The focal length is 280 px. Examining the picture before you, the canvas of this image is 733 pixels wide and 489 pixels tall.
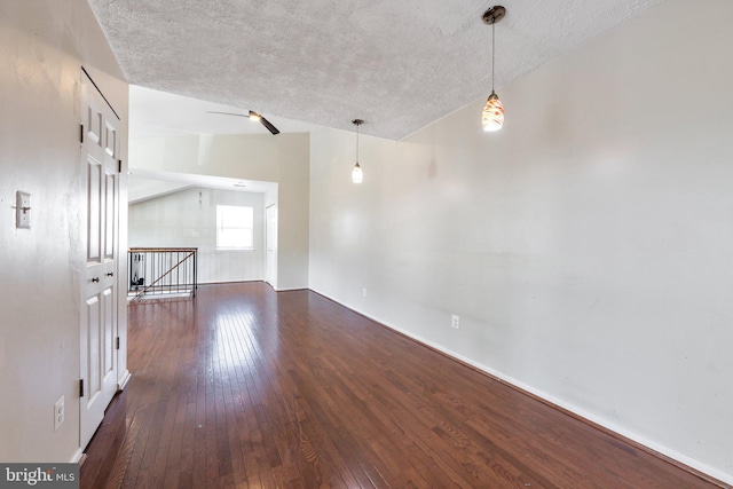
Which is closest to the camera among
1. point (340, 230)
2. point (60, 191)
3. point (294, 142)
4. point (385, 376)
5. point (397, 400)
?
point (60, 191)

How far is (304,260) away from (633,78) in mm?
6167

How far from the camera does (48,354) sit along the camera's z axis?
48.8 inches

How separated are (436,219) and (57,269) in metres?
2.94

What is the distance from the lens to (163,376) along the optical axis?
2514 mm

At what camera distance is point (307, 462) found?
1563 mm

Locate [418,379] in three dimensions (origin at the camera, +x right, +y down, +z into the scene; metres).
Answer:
(0.46, 1.20, 2.52)

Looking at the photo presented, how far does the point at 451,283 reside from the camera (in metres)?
3.01

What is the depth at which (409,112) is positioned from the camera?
2992 mm

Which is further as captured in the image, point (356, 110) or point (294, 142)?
point (294, 142)

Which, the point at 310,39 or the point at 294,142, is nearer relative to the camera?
the point at 310,39

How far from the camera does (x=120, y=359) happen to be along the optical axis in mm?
2295

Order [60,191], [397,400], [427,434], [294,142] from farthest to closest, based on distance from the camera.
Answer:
[294,142] → [397,400] → [427,434] → [60,191]

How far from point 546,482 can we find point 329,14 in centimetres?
283

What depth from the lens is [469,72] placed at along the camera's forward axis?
7.47 ft

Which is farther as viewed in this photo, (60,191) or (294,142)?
(294,142)

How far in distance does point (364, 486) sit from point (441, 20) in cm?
264

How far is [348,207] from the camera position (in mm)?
5062

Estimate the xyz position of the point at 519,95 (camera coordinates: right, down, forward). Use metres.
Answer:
(1.28, -1.24, 2.36)

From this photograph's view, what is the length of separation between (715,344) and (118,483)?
3115 mm

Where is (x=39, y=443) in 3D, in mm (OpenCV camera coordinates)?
(-1342, 818, 1162)

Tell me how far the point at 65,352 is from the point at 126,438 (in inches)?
29.0

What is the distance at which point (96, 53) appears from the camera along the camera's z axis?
174 centimetres
